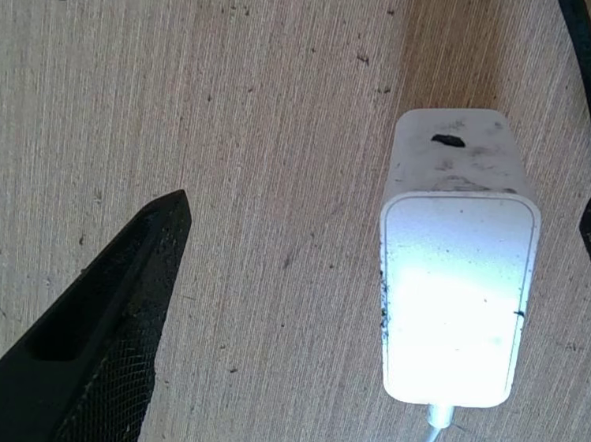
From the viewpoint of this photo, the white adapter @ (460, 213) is 9.0 centimetres away.
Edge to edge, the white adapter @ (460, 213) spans 2.8 centimetres.
